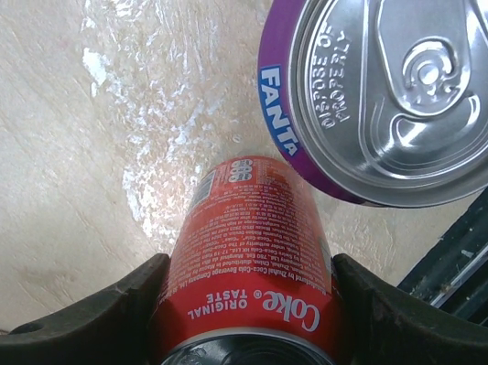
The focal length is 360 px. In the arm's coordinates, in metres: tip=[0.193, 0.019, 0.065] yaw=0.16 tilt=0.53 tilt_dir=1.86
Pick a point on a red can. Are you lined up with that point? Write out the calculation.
Red can: at (252, 333)
Where the gripper would land: (252, 262)
Error right in the picture ≈ 0.005 m
Error up in the picture ≈ 0.013 m, ignoring height (the point only appears below the landing spot because of the viewpoint)
Picture right, in the arm's axes = (cos(yaw), sin(yaw)) = (cos(0.16), sin(0.16)) = (0.987, 0.159)
Picture up, in the arm's axes = (-sin(yaw), cos(yaw)) = (-0.159, 0.987)
Move = error right × picture right + error up × picture up = 0.005 × (0.987, 0.159) + 0.013 × (-0.159, 0.987) = (0.003, 0.014) m
New position = tip + move = (0.193, 0.019) + (0.003, 0.014) = (0.196, 0.033) m
Length of the move = √(0.003² + 0.014²) = 0.014 m
Lined up (within 0.02 m)? 0.014 < 0.02, so yes
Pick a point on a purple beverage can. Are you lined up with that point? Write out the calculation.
Purple beverage can: at (396, 107)
Where the gripper would land: (252, 262)
Error right in the picture ≈ 0.034 m
Error up in the picture ≈ 0.065 m
Picture right, in the arm's axes = (cos(yaw), sin(yaw)) = (cos(0.16), sin(0.16)) = (0.987, 0.159)
Picture up, in the arm's axes = (-sin(yaw), cos(yaw)) = (-0.159, 0.987)
Move = error right × picture right + error up × picture up = 0.034 × (0.987, 0.159) + 0.065 × (-0.159, 0.987) = (0.023, 0.070) m
New position = tip + move = (0.193, 0.019) + (0.023, 0.070) = (0.216, 0.089) m
Length of the move = √(0.023² + 0.070²) = 0.074 m
Lined up (within 0.02 m)? 0.074 ≥ 0.02, so no
